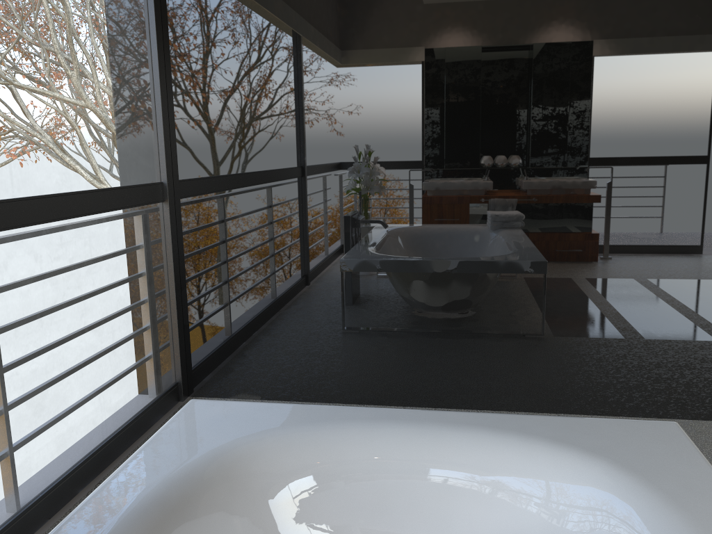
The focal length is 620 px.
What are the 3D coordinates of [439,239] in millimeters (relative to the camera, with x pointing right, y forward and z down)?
(377, 2774, -96)

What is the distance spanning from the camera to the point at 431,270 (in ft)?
9.20

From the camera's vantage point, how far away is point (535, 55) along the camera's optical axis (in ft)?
8.45

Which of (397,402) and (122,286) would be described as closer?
(397,402)

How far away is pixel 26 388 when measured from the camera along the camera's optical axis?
10.5ft

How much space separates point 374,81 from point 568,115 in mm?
839

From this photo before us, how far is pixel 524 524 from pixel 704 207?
1.78m

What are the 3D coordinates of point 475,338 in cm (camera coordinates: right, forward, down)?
(55, 283, 36)

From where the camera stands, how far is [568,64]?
256cm

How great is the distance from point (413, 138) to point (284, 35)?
73 cm

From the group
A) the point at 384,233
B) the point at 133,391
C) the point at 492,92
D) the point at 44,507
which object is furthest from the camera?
the point at 133,391

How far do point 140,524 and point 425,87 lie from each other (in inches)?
81.2

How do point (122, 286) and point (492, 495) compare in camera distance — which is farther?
point (122, 286)

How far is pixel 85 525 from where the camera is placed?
119cm

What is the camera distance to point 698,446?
8.18ft

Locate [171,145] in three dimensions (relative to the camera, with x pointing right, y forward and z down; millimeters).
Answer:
(-867, 2897, -541)

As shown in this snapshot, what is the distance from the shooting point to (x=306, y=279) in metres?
2.91

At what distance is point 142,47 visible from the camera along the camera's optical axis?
20.8 feet

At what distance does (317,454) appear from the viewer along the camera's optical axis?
154 cm

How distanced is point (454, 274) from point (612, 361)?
0.80 metres

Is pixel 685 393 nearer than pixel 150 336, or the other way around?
pixel 685 393

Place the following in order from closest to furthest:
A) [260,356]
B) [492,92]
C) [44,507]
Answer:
[44,507] < [492,92] < [260,356]

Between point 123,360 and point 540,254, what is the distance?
2793 mm
